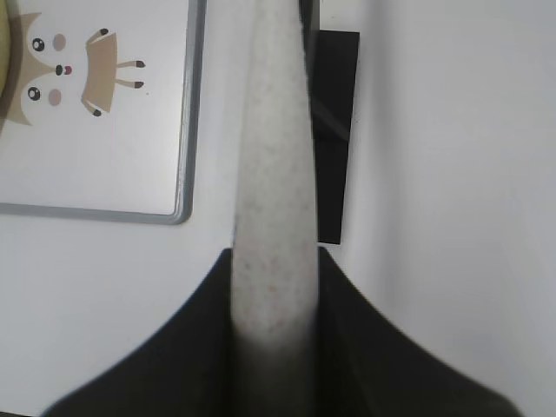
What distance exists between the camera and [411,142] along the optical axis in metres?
0.316

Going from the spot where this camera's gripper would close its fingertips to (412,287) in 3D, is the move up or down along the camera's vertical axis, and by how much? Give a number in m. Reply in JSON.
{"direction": "down", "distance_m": 0.045}

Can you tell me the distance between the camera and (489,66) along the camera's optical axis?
0.312 m

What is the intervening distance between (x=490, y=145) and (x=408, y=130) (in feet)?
0.192

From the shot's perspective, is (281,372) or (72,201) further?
(72,201)

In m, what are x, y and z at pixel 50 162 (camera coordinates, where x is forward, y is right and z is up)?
(0.336, -0.179, 0.023)

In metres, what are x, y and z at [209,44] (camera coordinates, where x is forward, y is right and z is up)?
(0.331, -0.054, 0.115)

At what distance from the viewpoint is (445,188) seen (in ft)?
1.030

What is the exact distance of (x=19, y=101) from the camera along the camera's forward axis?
0.338m

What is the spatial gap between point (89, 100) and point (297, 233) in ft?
0.990

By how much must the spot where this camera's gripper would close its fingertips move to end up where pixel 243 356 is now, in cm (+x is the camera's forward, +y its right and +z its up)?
(-3.7, -0.6, -0.7)

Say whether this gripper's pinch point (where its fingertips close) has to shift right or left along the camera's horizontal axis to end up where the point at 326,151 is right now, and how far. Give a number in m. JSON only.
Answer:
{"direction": "right", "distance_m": 0.036}

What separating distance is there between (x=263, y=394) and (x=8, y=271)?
0.338m

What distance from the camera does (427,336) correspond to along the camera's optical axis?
1.028 feet

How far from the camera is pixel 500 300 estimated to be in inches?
12.18

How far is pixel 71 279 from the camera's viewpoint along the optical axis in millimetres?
338

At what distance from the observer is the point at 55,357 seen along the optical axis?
0.338 meters

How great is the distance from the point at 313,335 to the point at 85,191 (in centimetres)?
29.3

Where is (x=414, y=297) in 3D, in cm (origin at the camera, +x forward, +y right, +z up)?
(31.5, 9.9, -7.7)

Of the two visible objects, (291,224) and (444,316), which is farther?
(444,316)

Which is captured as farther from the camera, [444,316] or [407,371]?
[444,316]

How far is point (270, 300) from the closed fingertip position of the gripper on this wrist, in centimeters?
3.9

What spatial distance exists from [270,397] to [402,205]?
255 millimetres

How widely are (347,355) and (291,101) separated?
0.050 metres

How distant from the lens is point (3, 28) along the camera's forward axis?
32.2 centimetres
